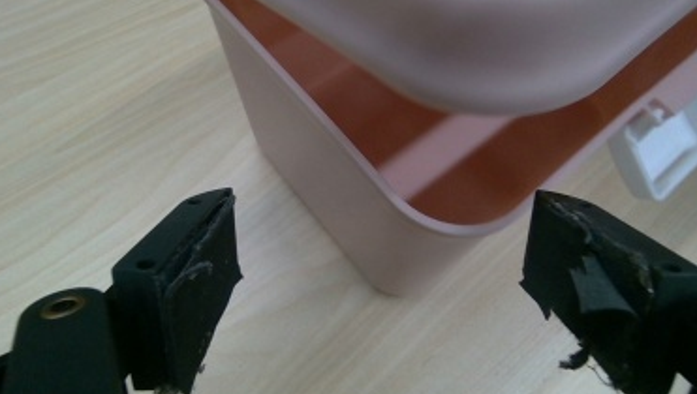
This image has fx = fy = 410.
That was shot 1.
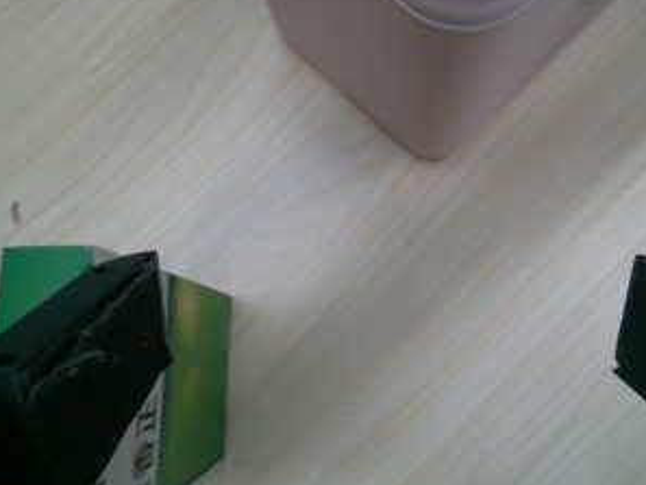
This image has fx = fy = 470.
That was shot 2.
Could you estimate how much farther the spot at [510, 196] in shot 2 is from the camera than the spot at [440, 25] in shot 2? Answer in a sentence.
The spot at [510, 196] in shot 2 sits deeper in the scene than the spot at [440, 25] in shot 2, by 11.1 cm.
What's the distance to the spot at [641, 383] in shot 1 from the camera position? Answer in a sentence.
The spot at [641, 383] in shot 1 has a depth from the camera of 7.0 cm.
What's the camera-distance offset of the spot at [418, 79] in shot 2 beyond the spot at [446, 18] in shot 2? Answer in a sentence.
How much farther the spot at [418, 79] in shot 2 is than the spot at [446, 18] in shot 2 from the camera: 4.9 cm.
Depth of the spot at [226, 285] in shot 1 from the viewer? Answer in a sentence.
Relative to the camera, the spot at [226, 285] in shot 1 sits at a depth of 9.0 cm.
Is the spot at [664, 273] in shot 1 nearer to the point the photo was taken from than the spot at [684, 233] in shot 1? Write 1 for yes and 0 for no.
1
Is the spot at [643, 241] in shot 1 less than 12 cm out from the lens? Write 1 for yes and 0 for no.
1
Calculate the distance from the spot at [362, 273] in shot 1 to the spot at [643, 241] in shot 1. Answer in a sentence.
Taking depth into account, the spot at [362, 273] in shot 1 and the spot at [643, 241] in shot 1 are 16.8 cm apart.
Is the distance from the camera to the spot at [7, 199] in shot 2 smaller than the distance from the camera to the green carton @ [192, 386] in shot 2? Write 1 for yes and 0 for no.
0
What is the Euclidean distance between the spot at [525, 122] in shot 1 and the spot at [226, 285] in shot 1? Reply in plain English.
Straight-line distance, the spot at [525, 122] in shot 1 to the spot at [226, 285] in shot 1: 24.2 cm.
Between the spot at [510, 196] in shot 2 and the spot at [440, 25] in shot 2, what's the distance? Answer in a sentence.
A straight line from the spot at [510, 196] in shot 2 to the spot at [440, 25] in shot 2 would be 13.7 cm long.
